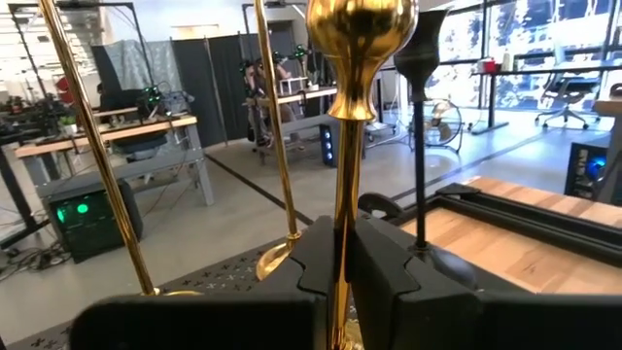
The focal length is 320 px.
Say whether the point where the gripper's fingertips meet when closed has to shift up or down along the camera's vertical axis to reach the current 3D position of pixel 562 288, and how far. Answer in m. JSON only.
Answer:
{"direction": "down", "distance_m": 0.121}

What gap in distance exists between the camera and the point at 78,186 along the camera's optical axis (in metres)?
2.316

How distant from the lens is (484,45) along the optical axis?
417.7cm

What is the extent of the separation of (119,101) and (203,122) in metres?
1.695

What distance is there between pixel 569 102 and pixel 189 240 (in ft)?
14.679

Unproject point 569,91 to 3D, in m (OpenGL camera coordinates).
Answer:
(3.052, 1.023, -3.710)

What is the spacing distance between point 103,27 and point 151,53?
559 mm

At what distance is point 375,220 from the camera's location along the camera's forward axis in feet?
1.050

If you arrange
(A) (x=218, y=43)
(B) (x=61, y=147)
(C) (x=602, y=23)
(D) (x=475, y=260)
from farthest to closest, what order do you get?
(A) (x=218, y=43), (C) (x=602, y=23), (B) (x=61, y=147), (D) (x=475, y=260)

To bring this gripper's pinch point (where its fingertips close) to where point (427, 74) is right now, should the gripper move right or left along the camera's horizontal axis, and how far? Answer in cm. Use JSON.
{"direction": "right", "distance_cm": 5.4}

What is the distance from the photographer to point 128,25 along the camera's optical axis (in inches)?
154.10

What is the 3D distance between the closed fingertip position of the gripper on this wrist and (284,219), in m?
2.513

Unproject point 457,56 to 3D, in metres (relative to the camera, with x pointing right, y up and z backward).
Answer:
(2.059, 1.725, -4.464)

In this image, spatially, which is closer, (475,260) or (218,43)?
(475,260)

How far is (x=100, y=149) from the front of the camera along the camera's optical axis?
15.9 cm

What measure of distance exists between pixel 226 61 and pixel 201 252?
10.675 ft

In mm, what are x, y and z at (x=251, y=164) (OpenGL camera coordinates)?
(-806, 168, -4113)

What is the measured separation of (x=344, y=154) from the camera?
89 millimetres

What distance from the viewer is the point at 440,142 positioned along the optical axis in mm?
3799

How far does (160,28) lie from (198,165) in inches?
96.68

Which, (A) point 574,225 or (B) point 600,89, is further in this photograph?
(B) point 600,89

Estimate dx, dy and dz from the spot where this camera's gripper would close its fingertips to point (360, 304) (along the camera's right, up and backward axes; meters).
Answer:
(0.003, -0.015, 0.025)

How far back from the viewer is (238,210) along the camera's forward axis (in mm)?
2862

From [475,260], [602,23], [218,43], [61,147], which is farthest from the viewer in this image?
[218,43]

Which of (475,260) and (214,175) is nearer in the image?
(475,260)

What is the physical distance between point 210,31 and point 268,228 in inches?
134.11

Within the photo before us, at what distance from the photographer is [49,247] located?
2549 mm
